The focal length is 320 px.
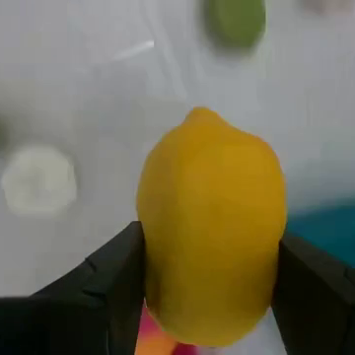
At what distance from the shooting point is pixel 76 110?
257mm

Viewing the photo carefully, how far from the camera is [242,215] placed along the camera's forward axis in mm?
83

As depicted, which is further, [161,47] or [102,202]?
[102,202]

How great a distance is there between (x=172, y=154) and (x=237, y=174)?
0.063ft

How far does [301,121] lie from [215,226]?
0.781ft

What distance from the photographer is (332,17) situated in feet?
0.876

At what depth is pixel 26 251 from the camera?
0.283 m

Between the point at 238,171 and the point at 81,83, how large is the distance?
0.205 meters

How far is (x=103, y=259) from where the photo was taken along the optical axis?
0.244ft

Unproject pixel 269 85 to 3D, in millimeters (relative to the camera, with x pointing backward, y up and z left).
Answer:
(-275, 79, -79)

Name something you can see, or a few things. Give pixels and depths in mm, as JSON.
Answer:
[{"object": "yellow lemon", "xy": [213, 227], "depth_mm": 82}]

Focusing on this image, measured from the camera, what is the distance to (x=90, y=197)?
0.278 meters

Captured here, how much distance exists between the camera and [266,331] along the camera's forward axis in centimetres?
34.8

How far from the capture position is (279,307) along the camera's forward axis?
0.090 m

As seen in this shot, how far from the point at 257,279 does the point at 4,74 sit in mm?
243

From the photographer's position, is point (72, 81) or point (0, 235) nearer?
point (72, 81)

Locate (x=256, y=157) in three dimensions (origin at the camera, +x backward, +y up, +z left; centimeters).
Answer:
(-8.7, 0.5, -2.2)

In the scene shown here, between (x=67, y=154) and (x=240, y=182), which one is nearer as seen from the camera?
(x=240, y=182)
